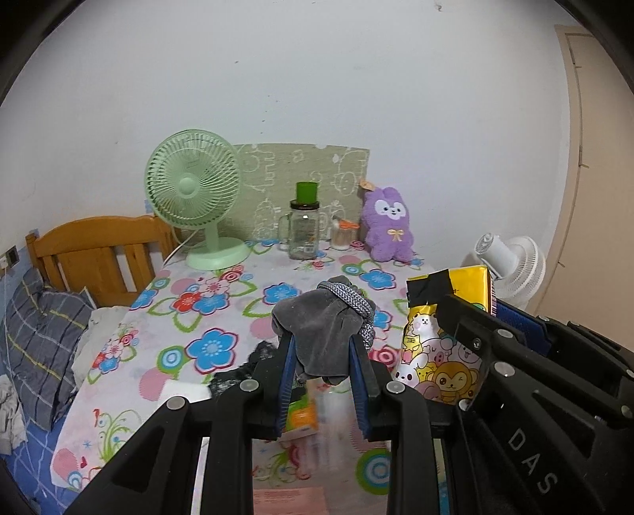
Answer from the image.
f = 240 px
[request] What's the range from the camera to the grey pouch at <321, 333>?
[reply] 0.119 metres
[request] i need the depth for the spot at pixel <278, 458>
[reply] 0.202 metres
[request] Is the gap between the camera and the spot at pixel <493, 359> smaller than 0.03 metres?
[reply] nope
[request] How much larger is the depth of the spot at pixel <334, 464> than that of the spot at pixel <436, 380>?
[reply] 0.090 metres
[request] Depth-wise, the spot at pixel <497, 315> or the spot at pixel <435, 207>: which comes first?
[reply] the spot at pixel <497, 315>
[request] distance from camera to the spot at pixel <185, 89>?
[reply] 0.450 metres
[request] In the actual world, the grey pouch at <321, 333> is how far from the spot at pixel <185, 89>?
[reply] 0.747 metres
